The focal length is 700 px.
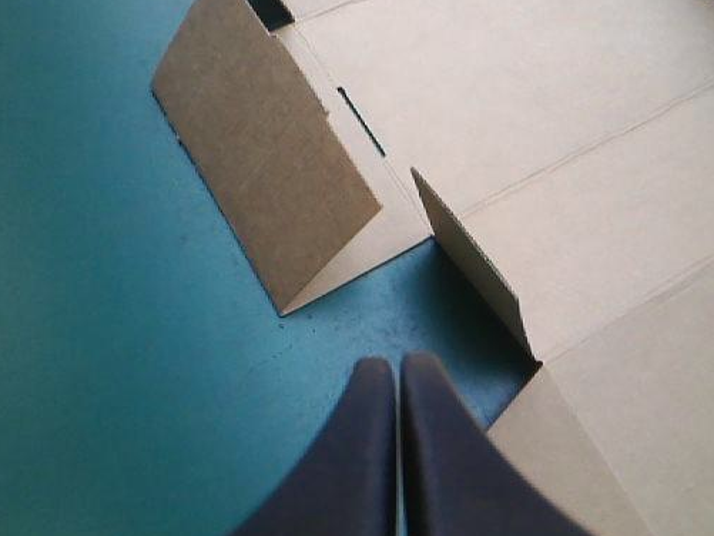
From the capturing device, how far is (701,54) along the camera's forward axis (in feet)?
1.535

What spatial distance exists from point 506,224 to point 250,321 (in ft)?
0.530

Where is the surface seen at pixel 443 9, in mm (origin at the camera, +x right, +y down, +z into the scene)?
(61, -181, 481)

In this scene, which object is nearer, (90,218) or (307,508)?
(307,508)

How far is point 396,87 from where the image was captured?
457 millimetres

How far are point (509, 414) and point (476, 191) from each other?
13.5cm

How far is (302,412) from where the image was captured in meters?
0.383

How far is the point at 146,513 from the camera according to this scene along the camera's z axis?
1.201 feet

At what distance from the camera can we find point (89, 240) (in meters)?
0.417

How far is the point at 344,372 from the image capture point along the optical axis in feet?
1.282

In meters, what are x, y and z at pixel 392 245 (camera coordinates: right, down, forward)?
(0.021, -0.013, 0.417)

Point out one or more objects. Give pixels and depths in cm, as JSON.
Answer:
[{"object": "base panel", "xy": [580, 74], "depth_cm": 46.2}]

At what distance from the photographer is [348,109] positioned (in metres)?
0.450

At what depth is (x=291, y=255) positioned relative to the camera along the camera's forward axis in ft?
1.288

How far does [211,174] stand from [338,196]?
0.102 meters

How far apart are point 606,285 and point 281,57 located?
22.7 centimetres

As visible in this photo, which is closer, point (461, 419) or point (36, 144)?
point (461, 419)
